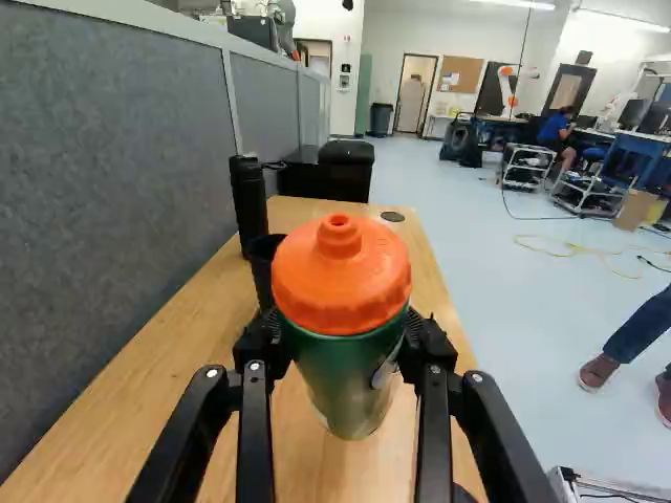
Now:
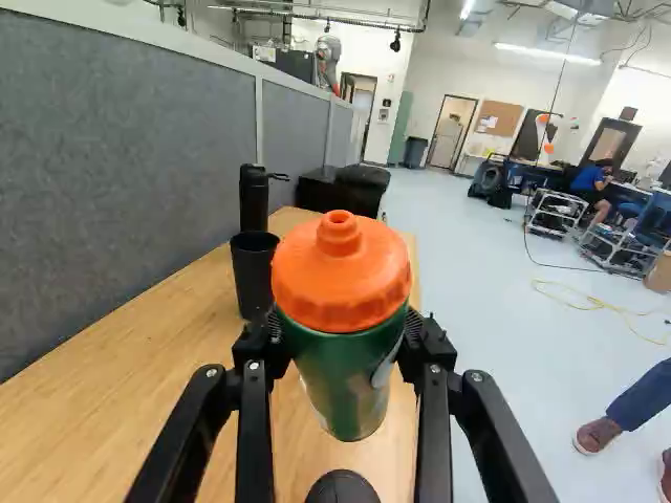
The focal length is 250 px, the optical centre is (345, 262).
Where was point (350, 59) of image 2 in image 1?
[300, 22]
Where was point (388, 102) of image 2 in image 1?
[347, 67]
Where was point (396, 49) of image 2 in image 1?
[349, 8]
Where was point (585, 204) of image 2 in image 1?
[553, 154]
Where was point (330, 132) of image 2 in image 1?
[301, 107]
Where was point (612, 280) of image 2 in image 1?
[585, 224]
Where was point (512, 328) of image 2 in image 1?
[504, 285]
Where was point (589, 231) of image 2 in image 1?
[560, 179]
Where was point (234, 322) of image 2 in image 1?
hidden
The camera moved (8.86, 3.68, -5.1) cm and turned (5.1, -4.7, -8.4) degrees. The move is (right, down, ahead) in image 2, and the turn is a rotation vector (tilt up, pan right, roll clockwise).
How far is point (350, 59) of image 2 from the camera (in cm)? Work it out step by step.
In image 1: (300, 22)
Lens distortion: small
Corrected for the turn = (300, 22) rotated by (-5.1, 4.7, 8.4) degrees = (354, 60)
Disparity in x = 354 - 350 = 4 px, too small to triangulate
Depth by eye ≈ 559.0 cm
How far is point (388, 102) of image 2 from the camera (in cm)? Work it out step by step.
In image 1: (347, 67)
Lens distortion: small
Corrected for the turn = (347, 67) rotated by (-5.1, 4.7, 8.4) degrees = (392, 103)
Disparity in x = 392 - 388 = 4 px, too small to triangulate
Depth by eye ≈ 584.6 cm
